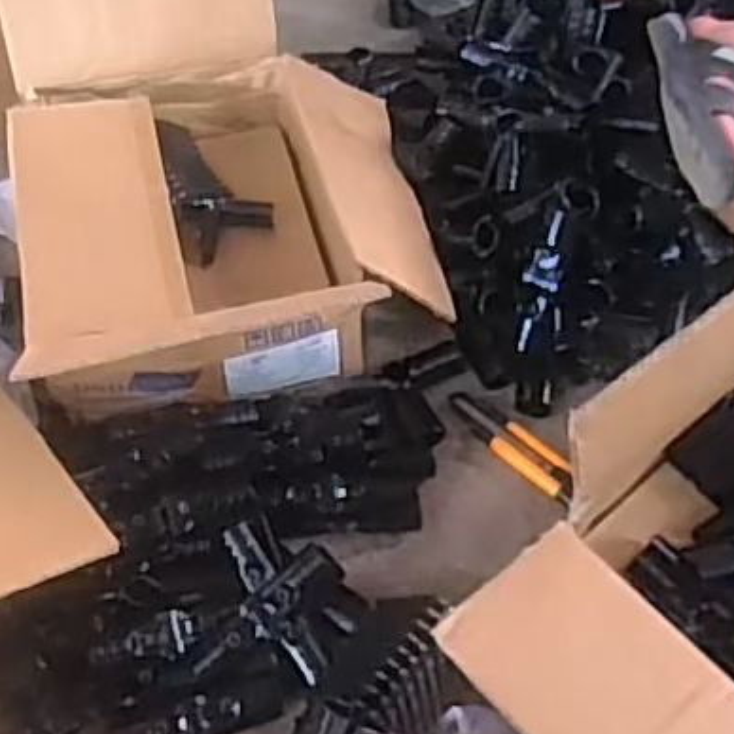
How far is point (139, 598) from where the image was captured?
32.55 inches

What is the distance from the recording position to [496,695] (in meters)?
0.700

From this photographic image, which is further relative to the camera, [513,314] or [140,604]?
[513,314]

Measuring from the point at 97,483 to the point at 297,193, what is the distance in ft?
1.207

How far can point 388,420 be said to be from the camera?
0.942m

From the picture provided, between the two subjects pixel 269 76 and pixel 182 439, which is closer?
pixel 182 439

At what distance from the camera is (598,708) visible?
70.6 cm

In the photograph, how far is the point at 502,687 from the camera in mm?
701

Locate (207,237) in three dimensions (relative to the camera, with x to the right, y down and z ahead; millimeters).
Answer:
(-152, -123, 1007)

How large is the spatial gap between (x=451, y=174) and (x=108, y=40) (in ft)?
1.186

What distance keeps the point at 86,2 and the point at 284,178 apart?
0.858 feet

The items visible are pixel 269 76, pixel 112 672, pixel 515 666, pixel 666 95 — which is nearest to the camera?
pixel 515 666

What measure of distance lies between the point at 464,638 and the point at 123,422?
35.0cm

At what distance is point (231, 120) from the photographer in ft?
3.727

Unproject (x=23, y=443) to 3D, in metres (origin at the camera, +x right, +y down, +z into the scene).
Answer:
(-0.259, 0.059, 0.790)

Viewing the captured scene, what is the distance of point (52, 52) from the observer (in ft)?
3.309

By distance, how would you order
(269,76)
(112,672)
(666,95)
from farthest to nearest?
(269,76) > (666,95) > (112,672)

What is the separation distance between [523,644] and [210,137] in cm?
63.5

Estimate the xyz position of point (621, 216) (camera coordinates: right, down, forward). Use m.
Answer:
(0.218, -0.134, 0.978)

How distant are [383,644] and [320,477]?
0.135m

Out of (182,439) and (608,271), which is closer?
(182,439)

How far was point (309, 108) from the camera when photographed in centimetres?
101.1

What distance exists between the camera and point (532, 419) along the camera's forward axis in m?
0.967
